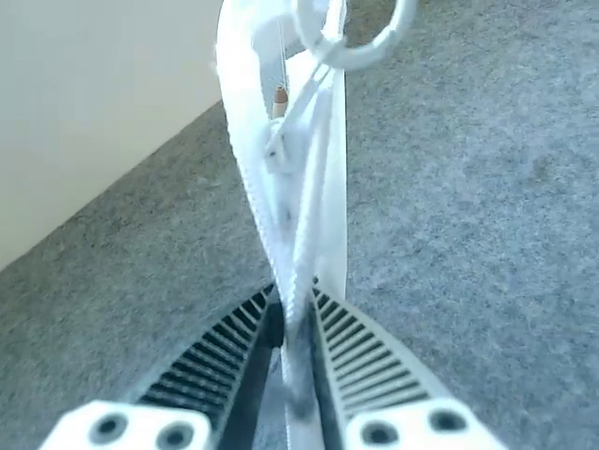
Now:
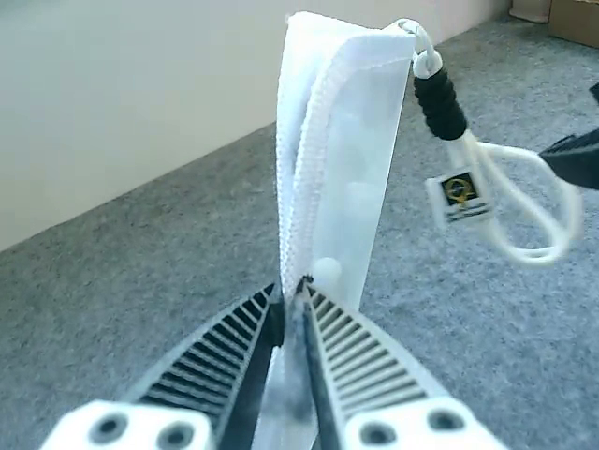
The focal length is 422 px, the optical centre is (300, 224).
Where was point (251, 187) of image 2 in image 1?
[207, 182]
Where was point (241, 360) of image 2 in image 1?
on the gripper
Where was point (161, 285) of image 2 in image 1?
[137, 308]
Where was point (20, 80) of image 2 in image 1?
out of view
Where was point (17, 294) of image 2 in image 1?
out of view
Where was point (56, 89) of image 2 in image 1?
out of view
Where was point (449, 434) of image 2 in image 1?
on the gripper
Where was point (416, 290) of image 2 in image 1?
[394, 266]
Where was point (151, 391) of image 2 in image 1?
on the gripper
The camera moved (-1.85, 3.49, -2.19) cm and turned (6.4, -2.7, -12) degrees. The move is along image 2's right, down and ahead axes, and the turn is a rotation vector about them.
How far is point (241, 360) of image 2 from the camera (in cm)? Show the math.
Same point in image 1: it moves with the camera, so can't triangulate
Depth by eye: about 9.4 cm
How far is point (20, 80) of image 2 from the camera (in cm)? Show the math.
Same point in image 1: out of view, so can't triangulate
Depth by eye: about 53.0 cm
